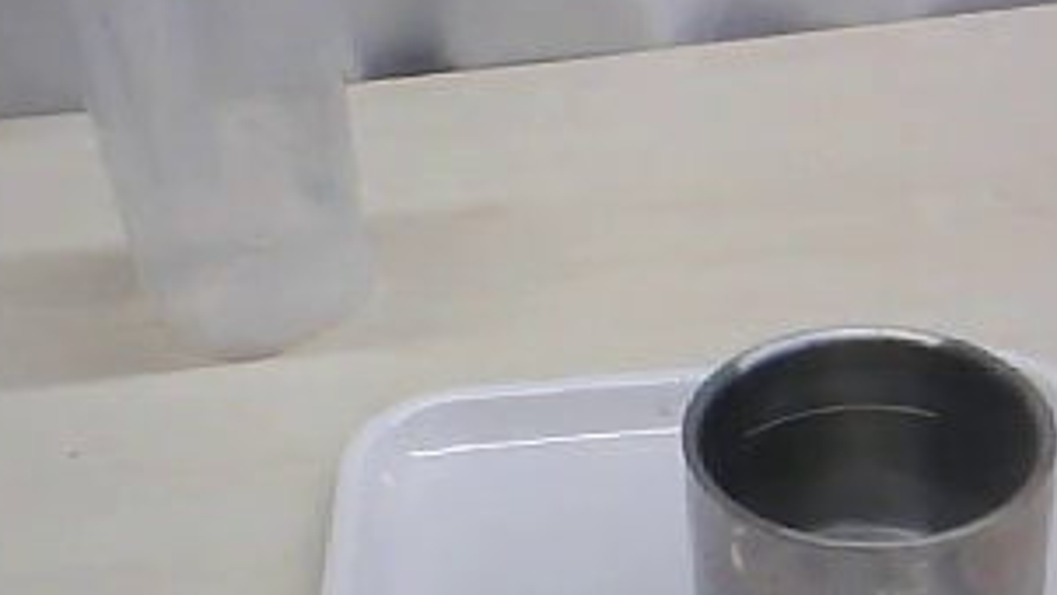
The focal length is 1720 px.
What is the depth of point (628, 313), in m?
0.515
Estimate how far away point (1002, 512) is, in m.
0.305
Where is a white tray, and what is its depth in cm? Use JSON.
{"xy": [449, 568], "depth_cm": 41.9}
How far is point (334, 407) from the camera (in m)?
0.486
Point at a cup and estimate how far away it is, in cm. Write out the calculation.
Location: (866, 582)
Edge pixels: (698, 593), (1041, 593)
Span in pixels = 1041 - 698 = 343 px
Real span ≈ 6.4 cm
Depth = focal length * real span / span in pixels = 1720 * 6.4 / 343 = 32.1 cm
